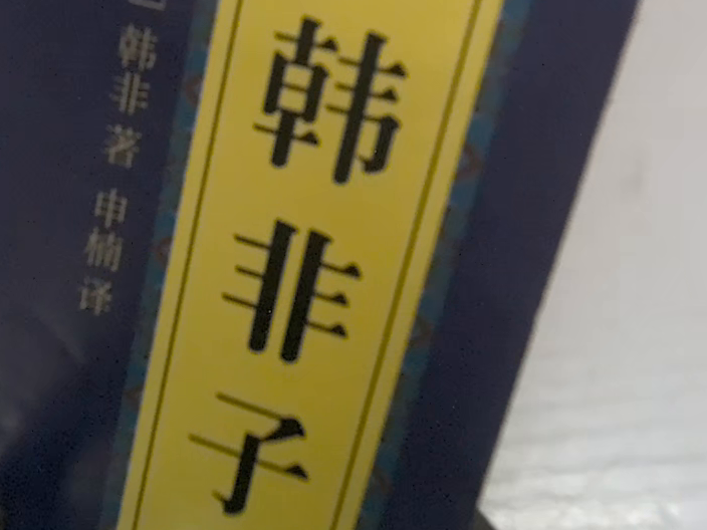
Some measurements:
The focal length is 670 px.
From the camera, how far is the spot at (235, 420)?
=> 8.5cm
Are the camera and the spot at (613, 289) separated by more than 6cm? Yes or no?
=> yes
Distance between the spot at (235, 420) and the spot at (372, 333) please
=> 2.0cm
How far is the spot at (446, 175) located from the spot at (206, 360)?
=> 3.5cm
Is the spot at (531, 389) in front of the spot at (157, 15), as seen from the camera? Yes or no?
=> no
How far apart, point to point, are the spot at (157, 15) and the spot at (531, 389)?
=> 6.7cm
